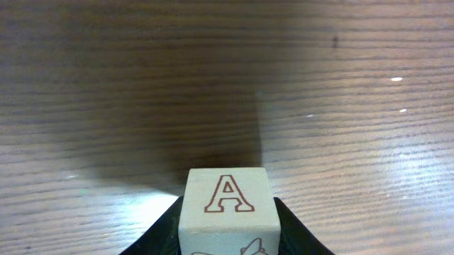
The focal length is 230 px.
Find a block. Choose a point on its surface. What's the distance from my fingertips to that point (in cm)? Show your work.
Where the fingertips would meet: at (226, 209), depth: about 9.5 cm
Block: at (229, 226), depth: about 7.1 cm
Forward = object depth - fingertip depth = 7.1 - 9.5 = -2.4 cm
Right of the fingertips: about 0.1 cm
Down from the fingertips: about -0.3 cm
Total distance = sqrt(forward^2 + right^2 + down^2) = sqrt((-2.4)^2 + 0.1^2 + (-0.3)^2) = 2.4 cm
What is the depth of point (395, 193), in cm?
13.5
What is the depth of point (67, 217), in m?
0.095
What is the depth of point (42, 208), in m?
0.092
